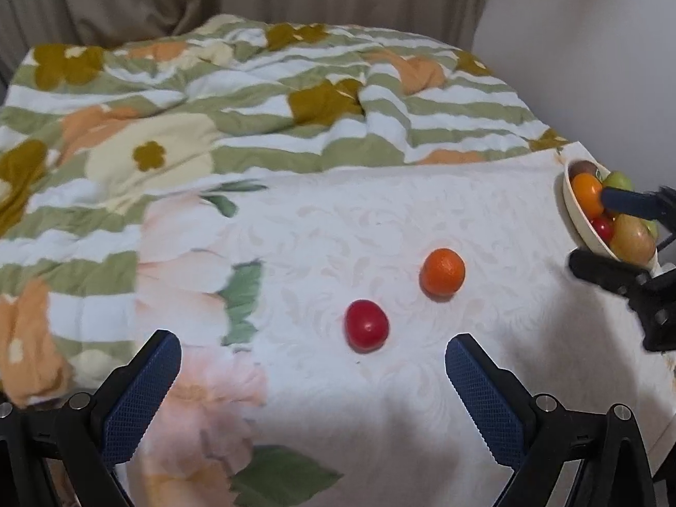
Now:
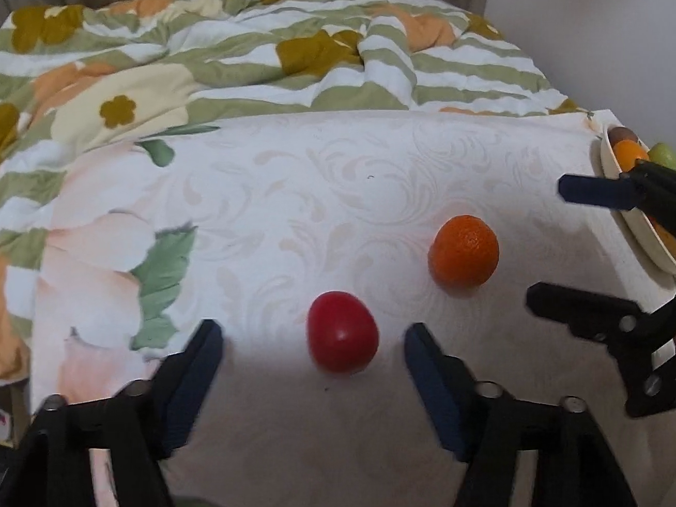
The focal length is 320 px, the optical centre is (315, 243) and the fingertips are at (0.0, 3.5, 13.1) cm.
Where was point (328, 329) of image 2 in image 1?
[358, 323]
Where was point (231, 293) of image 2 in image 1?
[292, 304]
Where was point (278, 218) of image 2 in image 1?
[318, 254]
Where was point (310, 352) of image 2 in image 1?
[346, 338]
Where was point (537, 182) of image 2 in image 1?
[503, 217]
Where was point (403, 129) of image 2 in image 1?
[400, 185]
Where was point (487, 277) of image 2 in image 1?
[458, 288]
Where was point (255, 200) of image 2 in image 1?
[301, 242]
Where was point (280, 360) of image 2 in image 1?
[327, 345]
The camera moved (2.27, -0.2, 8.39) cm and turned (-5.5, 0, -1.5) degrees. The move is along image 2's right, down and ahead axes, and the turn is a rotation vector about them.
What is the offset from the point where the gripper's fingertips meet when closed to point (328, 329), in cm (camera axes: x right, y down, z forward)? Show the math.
Same point in image 1: (358, 323)
Lens distortion: small
With the camera's turn undone = (358, 323) rotated by (5.5, 0, 1.5) degrees = (356, 292)
Disparity in y = 292 - 329 = -37 px
Pixels from centre = 292 - 243 = 49 px
Depth = (focal length * move down - pixels from centre * move ahead) / disparity = (320 * (-0.2) - 49 * 8.39) / (-37) = (-64 - 411.11) / (-37) = -475.11 / (-37) = 12.8 cm
Right of the camera: about 0.5 cm
Down from the camera: about 3.6 cm
From the fingertips = (right, down, depth) - fingertips = (0.5, 3.6, 12.8) - (0.0, 3.5, 13.1) = (0.5, 0.1, -0.3) cm
If I closed now, would that point be between the fingertips? yes
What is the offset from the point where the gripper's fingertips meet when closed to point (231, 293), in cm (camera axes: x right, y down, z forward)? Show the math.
Same point in image 1: (292, 304)
Lens distortion: small
With the camera's turn undone = (292, 304) rotated by (5.5, 0, 1.5) degrees = (291, 272)
Disparity in x = 291 - 231 = 60 px
Pixels from centre = 291 - 315 = -24 px
Depth = (focal length * move right - pixels from centre * move ahead) / disparity = (320 * 2.27 - (-24) * 8.39) / 60 = (726.4 - (-201.36)) / 60 = 927.76 / 60 = 15.5 cm
Right of the camera: about -4.2 cm
Down from the camera: about 2.5 cm
From the fingertips = (right, down, depth) - fingertips = (-4.2, 2.5, 15.5) - (0.0, 3.5, 13.1) = (-4.2, -1.0, 2.4) cm
If I closed now, would that point be between the fingertips? no
